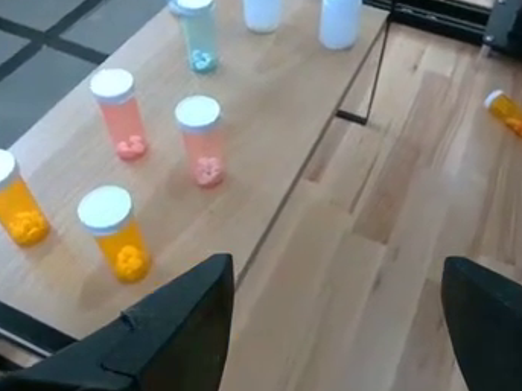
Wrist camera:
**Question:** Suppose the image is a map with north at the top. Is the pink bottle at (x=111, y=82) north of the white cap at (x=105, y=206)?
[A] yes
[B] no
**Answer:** A

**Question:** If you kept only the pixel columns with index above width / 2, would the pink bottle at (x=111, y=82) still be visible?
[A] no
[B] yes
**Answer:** A

